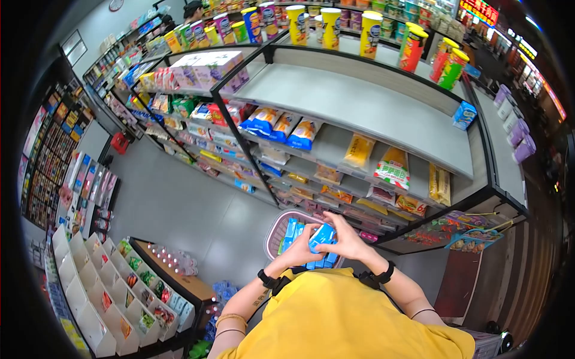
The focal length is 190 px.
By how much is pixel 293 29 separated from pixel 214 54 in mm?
333

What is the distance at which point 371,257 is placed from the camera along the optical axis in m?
0.411

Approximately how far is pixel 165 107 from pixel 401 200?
4.627ft

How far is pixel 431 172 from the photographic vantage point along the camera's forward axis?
0.597 meters

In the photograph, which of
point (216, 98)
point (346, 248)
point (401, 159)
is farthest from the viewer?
point (401, 159)

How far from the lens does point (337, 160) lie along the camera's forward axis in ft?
2.182

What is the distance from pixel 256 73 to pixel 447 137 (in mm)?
860

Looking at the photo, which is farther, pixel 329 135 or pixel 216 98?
pixel 329 135

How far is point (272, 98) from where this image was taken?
59.7 cm

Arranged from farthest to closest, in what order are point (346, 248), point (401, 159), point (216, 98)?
point (401, 159) → point (216, 98) → point (346, 248)

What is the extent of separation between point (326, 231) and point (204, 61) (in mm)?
746

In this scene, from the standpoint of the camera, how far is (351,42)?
0.658 metres

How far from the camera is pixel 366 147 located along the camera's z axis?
2.080ft

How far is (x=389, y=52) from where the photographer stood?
0.636 meters

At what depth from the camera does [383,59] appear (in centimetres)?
59.4

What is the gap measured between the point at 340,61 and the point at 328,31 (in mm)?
145

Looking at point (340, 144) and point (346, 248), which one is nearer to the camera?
point (346, 248)

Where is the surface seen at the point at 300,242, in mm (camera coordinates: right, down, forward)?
(5, 186, 495)

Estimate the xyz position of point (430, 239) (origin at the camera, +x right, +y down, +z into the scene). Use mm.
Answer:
(684, 328, 733)

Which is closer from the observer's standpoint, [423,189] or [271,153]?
[423,189]

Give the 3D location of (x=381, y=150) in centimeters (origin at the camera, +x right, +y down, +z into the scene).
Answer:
(32.0, -10.0, 66.0)

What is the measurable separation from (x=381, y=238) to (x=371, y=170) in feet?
3.142

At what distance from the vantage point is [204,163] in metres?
1.611
